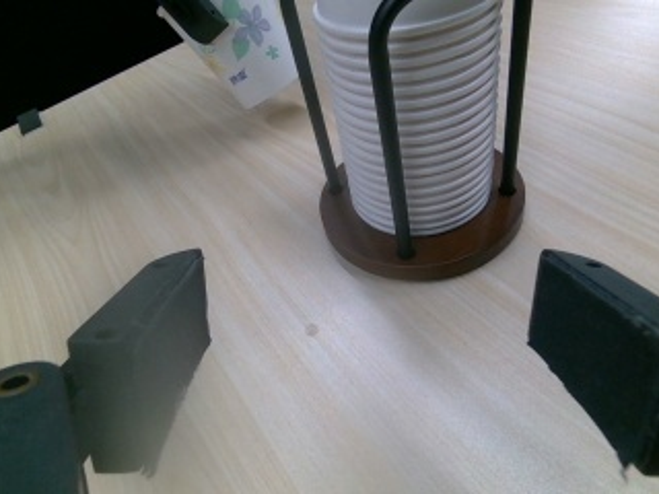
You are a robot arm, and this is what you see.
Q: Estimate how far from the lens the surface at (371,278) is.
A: 8.7 inches
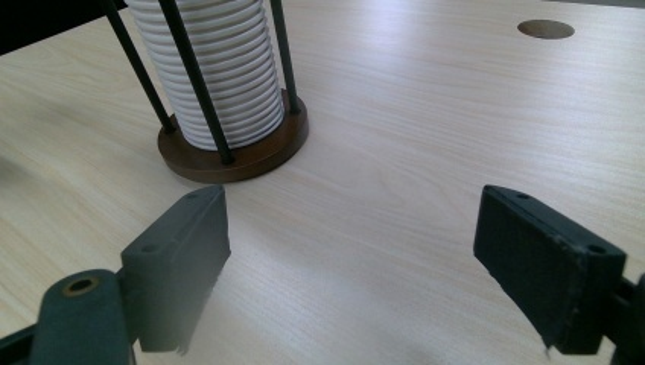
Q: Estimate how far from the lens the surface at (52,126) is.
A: 11.0 inches
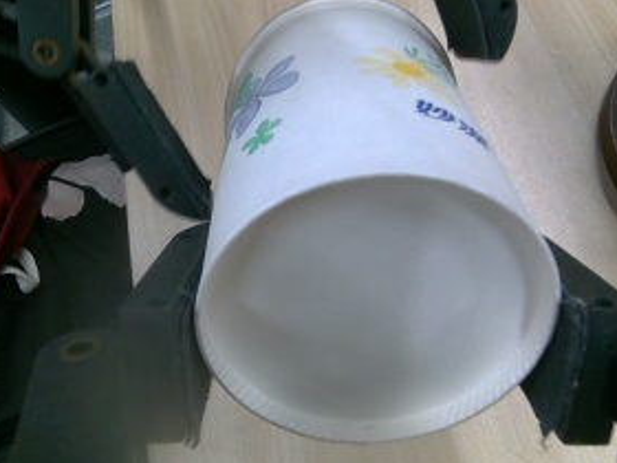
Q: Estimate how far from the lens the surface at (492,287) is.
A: 2.6 inches
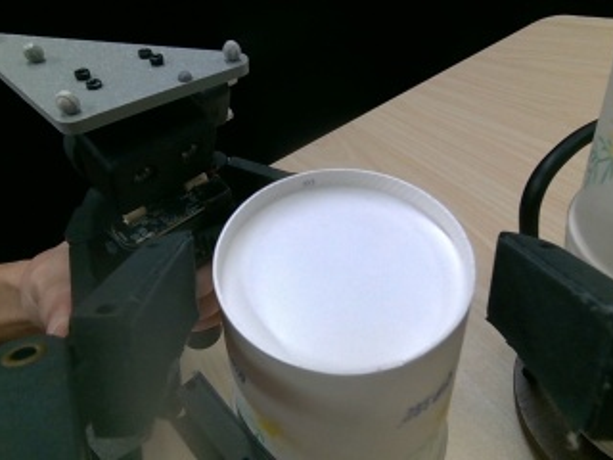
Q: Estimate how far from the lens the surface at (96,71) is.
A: 5.0 inches
